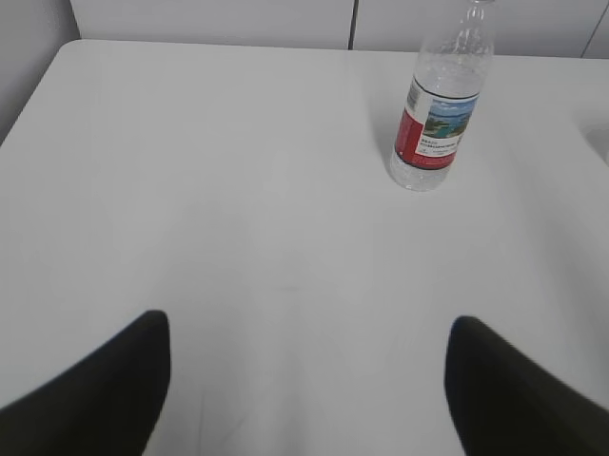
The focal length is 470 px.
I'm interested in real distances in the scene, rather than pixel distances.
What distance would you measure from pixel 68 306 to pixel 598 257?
1.574ft

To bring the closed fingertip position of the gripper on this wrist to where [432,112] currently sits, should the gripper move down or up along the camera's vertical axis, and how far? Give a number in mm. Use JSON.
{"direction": "up", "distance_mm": 122}

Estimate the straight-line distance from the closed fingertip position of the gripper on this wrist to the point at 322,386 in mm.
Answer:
251

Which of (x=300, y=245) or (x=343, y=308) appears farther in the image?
(x=300, y=245)

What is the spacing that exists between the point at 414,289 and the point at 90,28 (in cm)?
59.1

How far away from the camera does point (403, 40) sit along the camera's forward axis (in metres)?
0.728

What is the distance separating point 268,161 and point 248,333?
0.213 metres

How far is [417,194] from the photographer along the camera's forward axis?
1.637 ft

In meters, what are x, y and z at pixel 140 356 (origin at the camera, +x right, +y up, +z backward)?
(-0.035, -0.030, -0.099)

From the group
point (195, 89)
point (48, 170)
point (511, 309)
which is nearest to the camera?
point (511, 309)

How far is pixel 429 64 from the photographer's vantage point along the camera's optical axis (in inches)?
15.87

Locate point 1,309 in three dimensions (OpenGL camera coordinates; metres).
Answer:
(-0.243, -0.078, -0.379)

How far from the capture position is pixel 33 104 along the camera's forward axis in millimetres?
567

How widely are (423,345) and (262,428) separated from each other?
5.60 inches

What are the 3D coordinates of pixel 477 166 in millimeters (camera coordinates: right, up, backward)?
(197, 52, -535)

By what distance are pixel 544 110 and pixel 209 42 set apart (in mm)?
484

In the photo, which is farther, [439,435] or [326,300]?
[326,300]

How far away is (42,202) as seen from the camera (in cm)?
46.0

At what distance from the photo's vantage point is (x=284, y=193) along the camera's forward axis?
19.27 inches

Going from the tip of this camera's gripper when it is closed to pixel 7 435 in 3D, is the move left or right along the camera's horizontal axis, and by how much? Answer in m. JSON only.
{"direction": "left", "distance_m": 0.045}

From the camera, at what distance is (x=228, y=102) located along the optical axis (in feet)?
1.953

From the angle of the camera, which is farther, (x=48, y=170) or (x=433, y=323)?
(x=48, y=170)

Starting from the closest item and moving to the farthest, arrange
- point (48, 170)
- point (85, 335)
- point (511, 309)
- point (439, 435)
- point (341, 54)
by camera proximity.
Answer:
1. point (439, 435)
2. point (85, 335)
3. point (511, 309)
4. point (48, 170)
5. point (341, 54)

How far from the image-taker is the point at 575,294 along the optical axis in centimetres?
42.1

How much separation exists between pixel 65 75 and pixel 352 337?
1.661ft

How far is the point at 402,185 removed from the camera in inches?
19.87

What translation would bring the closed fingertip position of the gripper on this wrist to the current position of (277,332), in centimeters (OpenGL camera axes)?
(-2.4, -6.5, -25.9)
